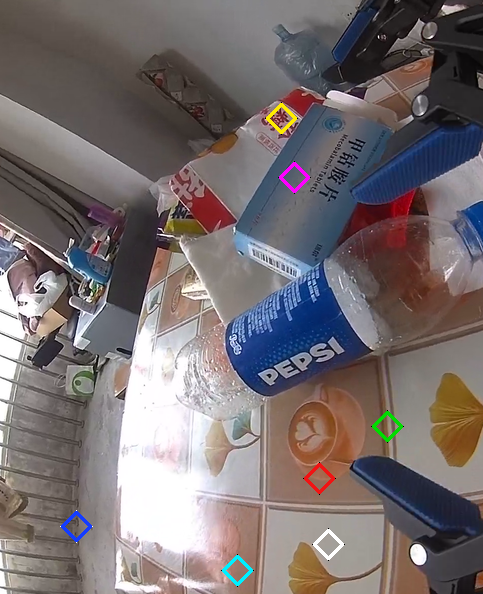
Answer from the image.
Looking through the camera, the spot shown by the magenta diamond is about 22 cm away.
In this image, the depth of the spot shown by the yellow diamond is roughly 26 cm.
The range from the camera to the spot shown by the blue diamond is 154 cm.
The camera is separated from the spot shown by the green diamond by 16 cm.
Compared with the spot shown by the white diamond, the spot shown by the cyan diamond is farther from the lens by 3 cm.
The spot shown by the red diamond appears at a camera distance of 18 cm.
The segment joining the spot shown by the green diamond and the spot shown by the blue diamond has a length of 243 cm.
